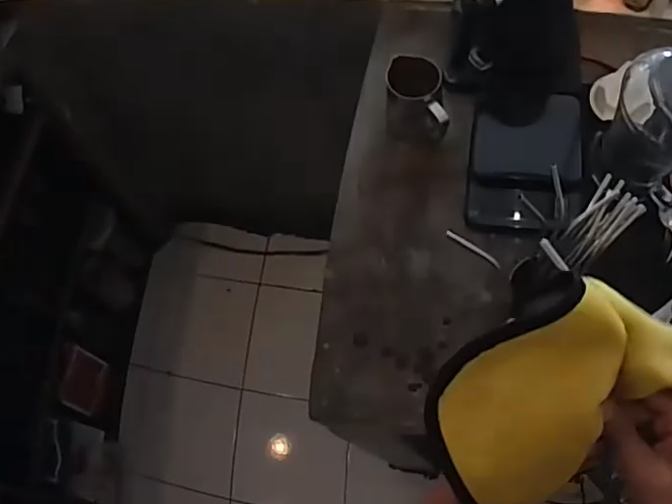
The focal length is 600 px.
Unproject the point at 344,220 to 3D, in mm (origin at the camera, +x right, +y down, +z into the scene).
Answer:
(11, -38, 730)

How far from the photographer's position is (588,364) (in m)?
0.315

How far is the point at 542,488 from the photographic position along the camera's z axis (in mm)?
342

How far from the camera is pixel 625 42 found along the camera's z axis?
0.754 m

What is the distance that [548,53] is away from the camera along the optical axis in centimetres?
72.1

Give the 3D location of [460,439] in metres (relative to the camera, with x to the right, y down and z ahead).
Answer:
(0.065, 0.110, 0.336)

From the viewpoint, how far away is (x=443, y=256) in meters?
0.696

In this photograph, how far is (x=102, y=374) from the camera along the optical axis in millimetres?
1486

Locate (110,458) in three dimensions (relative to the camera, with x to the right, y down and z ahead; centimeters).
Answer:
(-61.7, 53.4, 141.7)

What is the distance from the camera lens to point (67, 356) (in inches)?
55.06

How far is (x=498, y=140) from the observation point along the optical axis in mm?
798

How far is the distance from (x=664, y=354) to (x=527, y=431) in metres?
0.094

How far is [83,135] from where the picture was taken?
1.330 m
